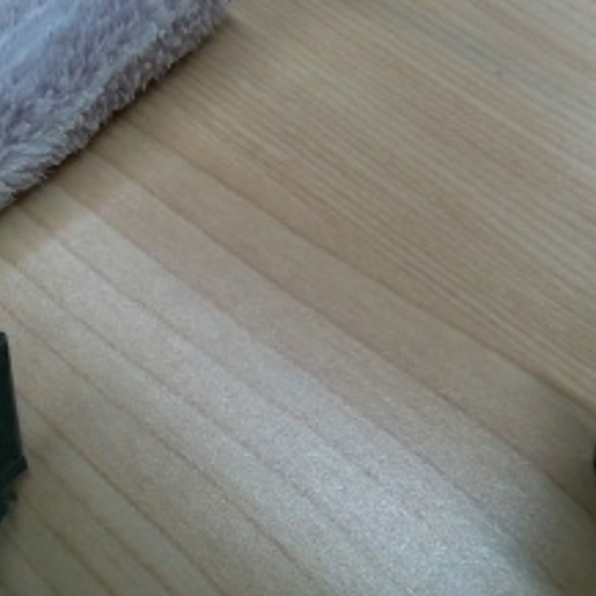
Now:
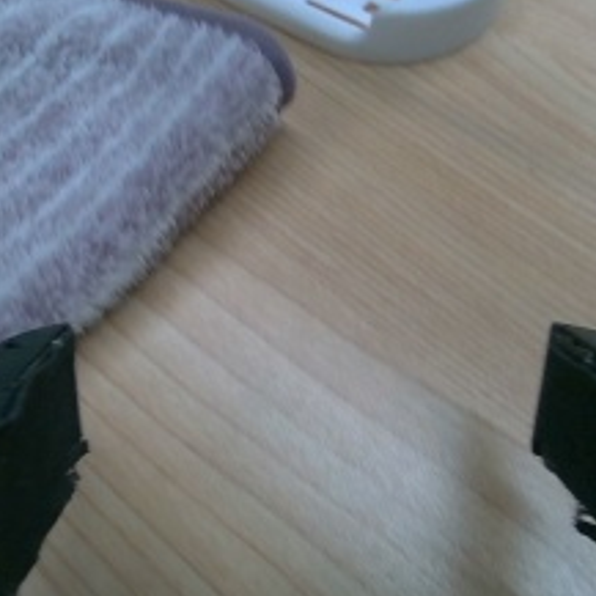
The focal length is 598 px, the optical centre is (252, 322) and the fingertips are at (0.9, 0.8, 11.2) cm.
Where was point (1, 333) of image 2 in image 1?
out of view
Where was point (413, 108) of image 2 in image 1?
[375, 11]
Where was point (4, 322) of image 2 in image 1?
out of view
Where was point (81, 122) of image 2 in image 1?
out of view
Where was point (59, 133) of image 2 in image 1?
out of view
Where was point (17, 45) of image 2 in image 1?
out of view
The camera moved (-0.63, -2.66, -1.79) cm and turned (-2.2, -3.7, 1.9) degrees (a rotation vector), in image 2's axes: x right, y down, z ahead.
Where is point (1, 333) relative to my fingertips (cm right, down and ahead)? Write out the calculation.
Match in image 1: out of view, so can't triangulate
Depth by eye ≈ 13.1 cm
Right of the camera = (x - centre x) · depth / focal length = (1 - 252) · 13.1 / 598 = -5.5 cm
Down from the camera = (y - centre y) · depth / focal length = (333 - 322) · 13.1 / 598 = 0.2 cm
Offset = (right, down, depth) - fingertips = (-5.5, 0.2, 13.1) - (0.9, 0.8, 11.2) = (-6.4, -0.6, 1.9) cm
Between the fingers? no
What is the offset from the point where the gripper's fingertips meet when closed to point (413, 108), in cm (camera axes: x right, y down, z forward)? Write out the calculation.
Match in image 1: (375, 11)
Lens distortion: small
Without the rotation = (375, 11) rotated by (2.2, 3.7, -1.9) degrees = (408, -29)
Parallax in y = -29 - 108 = -137 px
Pixels from centre = -29 - 322 = -351 px
Depth = (focal length · move down - pixels from centre · move ahead) / parallax = (598 · (-2.66) - (-351) · (-1.79)) / (-137) = (-1590.68 - 628.29) / (-137) = -2218.97 / (-137) = 16.2 cm
Right of the camera = (x - centre x) · depth / focal length = (413 - 252) · 16.2 / 598 = 4.4 cm
Down from the camera = (y - centre y) · depth / focal length = (108 - 322) · 16.2 / 598 = -5.8 cm
Offset = (right, down, depth) - fingertips = (4.4, -5.8, 16.2) - (0.9, 0.8, 11.2) = (3.5, -6.6, 5.0) cm
Between the fingers? no
